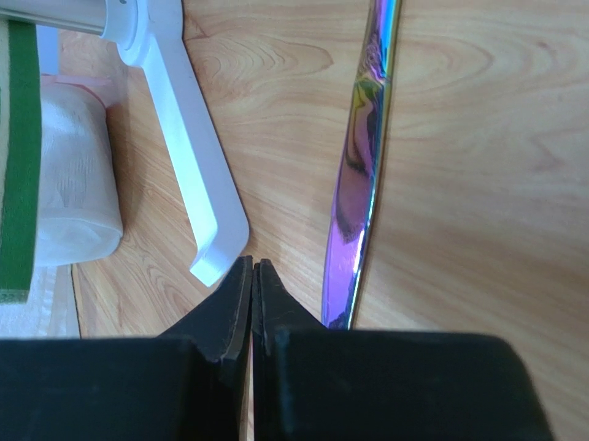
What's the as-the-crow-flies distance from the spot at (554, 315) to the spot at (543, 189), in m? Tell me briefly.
Going straight from the spot at (554, 315) to the spot at (543, 189) covers 0.033 m.
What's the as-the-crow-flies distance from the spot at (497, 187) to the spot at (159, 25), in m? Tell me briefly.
Going straight from the spot at (497, 187) to the spot at (159, 25) covers 0.218 m.
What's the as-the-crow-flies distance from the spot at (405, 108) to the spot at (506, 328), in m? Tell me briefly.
Going straight from the spot at (405, 108) to the spot at (506, 328) covers 0.075 m.
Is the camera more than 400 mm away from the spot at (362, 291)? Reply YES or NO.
NO
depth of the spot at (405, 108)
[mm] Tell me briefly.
Looking through the camera, the spot at (405, 108) is about 138 mm away.
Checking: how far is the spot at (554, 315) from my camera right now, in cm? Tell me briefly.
In this image, the depth of the spot at (554, 315) is roughly 11.2 cm.
